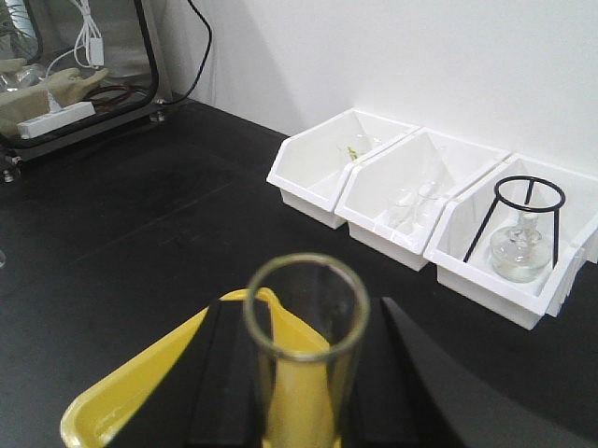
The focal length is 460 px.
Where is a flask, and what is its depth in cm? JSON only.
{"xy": [519, 249], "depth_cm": 62.0}
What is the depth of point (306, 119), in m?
1.016
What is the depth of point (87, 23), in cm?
100.7
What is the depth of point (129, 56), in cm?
111.3
